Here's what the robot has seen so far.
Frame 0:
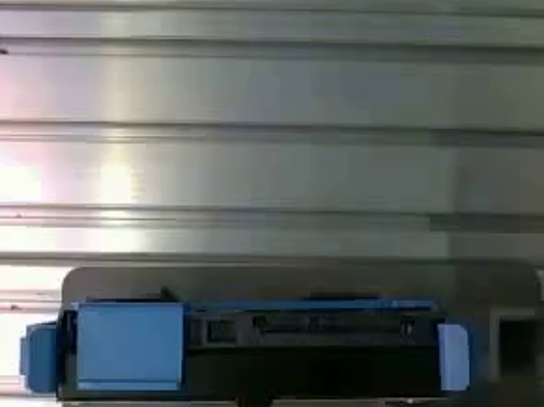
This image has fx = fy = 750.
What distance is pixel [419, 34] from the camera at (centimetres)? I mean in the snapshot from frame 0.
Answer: About 36.4 cm
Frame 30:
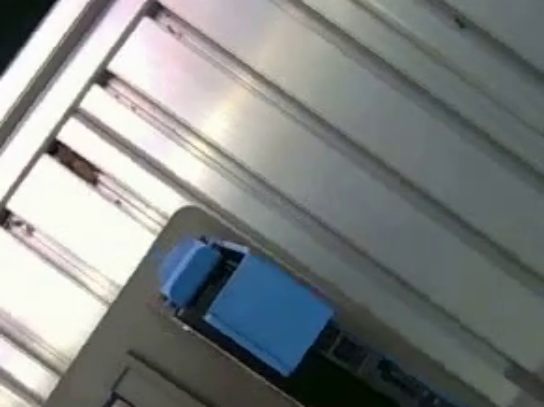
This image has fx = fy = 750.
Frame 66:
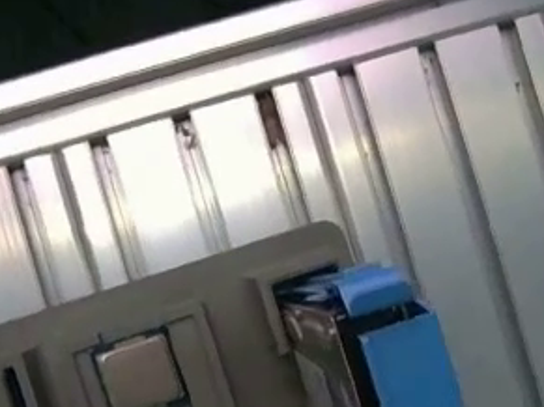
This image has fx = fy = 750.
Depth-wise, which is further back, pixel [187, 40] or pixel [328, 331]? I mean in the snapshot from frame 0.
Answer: Pixel [187, 40]
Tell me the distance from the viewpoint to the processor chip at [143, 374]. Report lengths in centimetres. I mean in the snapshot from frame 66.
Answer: About 31.6 cm
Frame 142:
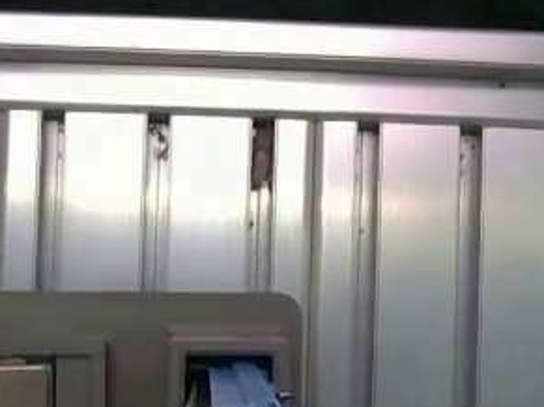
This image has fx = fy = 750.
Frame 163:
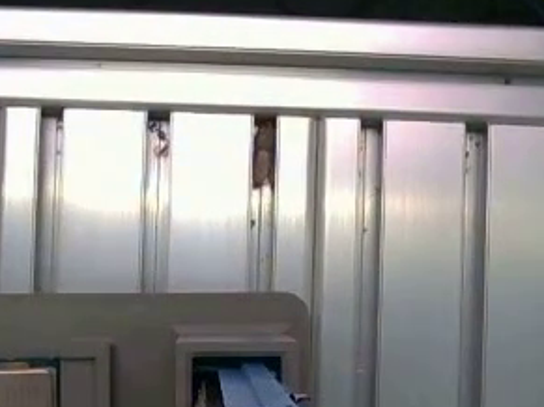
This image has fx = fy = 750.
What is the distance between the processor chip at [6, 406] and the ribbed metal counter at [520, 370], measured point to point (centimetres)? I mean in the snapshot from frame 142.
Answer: About 19.3 cm
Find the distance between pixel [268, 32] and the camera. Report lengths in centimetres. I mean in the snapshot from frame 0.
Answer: About 35.9 cm
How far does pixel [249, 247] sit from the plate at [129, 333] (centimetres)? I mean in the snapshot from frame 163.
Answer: About 5.5 cm
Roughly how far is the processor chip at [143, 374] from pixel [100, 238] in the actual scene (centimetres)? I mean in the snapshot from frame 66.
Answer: About 6.7 cm
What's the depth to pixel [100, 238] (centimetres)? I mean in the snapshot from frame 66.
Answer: About 33.8 cm
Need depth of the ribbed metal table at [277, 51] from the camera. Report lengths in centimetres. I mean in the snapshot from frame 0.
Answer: About 35.9 cm
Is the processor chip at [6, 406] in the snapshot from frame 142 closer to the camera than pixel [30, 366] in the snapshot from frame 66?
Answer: Yes
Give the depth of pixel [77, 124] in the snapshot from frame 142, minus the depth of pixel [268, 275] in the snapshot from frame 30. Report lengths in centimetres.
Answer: 9.7 cm
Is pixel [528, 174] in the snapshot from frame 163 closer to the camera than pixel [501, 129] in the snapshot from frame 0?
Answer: Yes
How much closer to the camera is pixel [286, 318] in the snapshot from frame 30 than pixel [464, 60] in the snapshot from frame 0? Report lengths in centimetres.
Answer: 18.1 cm
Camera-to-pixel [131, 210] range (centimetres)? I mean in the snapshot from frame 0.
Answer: About 34.4 cm
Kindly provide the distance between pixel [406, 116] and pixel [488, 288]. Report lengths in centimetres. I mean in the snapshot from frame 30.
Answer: About 8.9 cm
